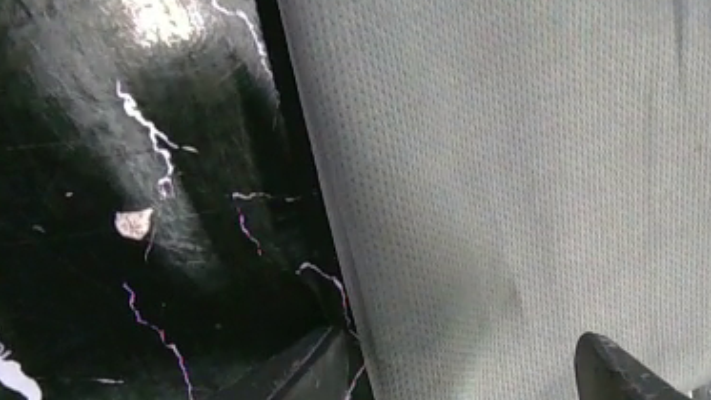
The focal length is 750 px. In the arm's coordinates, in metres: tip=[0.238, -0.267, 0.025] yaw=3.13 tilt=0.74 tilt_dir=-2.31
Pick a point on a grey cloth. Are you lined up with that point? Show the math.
Grey cloth: pixel (656, 67)
Spot straight below the gripper: (445, 348)
Error right in the image ≈ 0.048 m
Error up in the image ≈ 0.056 m
Image right, in the arm's axes = (cos(yaw), sin(yaw)) = (cos(3.13), sin(3.13)) = (-1.000, 0.012)
Image up, in the arm's axes = (-sin(yaw), cos(yaw)) = (-0.012, -1.000)
Move = error right * image right + error up * image up = 0.048 * (-1.000, 0.012) + 0.056 * (-0.012, -1.000) = (-0.049, -0.055) m
Goal = tip + move = (0.238, -0.267) + (-0.049, -0.055) = (0.189, -0.322) m
Length of the move = sqrt((-0.049)^2 + (-0.055)^2) = 0.074 m
Lined up (within 0.02 m)? 0.074 >= 0.02, so no
